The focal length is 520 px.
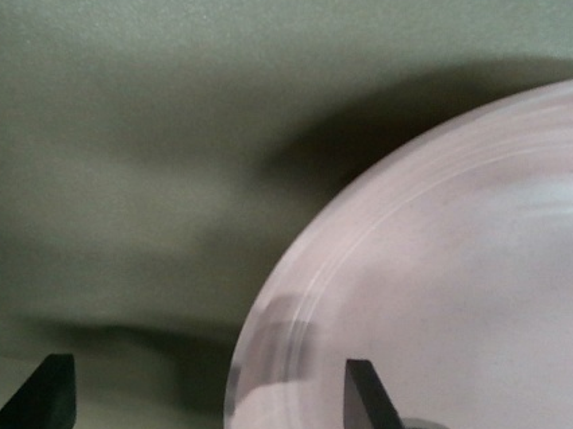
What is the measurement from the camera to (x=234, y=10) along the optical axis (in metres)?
0.13

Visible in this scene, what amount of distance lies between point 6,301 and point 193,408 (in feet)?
0.23

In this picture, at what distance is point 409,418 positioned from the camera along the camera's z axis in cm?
16.9

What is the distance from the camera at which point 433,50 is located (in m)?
0.14

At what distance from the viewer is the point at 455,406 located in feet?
0.58

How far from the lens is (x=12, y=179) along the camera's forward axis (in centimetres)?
14.5

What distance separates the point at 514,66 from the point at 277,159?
0.222 feet

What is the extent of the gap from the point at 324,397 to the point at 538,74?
114 millimetres

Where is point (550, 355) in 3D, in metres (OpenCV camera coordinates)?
(0.082, 0.044, 0.171)

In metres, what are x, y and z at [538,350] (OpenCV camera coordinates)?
(0.078, 0.042, 0.170)

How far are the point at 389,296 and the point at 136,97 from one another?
0.308 feet

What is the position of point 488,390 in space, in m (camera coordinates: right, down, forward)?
(0.064, 0.056, 0.174)

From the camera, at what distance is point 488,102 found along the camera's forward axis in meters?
0.15

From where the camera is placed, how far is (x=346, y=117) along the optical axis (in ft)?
0.47

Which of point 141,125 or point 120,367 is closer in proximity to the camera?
point 141,125

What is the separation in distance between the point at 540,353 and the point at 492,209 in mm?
52

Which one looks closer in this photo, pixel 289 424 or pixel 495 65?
pixel 495 65

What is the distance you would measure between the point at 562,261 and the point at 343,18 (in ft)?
0.32

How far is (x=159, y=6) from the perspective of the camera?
0.13 m

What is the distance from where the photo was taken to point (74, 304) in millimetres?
159
